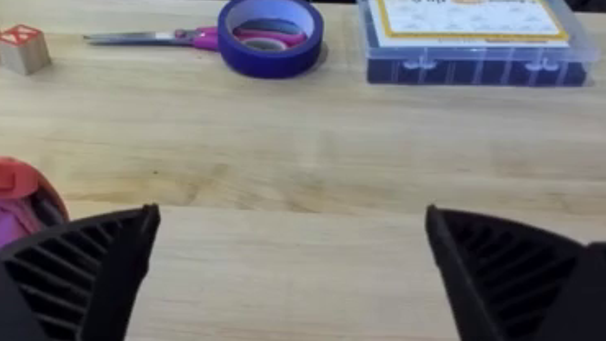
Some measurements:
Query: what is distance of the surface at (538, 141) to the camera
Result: 18.5in
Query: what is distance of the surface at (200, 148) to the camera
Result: 17.8in
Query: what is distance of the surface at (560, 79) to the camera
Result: 20.5in
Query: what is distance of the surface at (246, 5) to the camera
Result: 21.9in
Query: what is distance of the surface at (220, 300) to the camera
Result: 13.7in
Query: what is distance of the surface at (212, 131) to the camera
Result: 18.4in
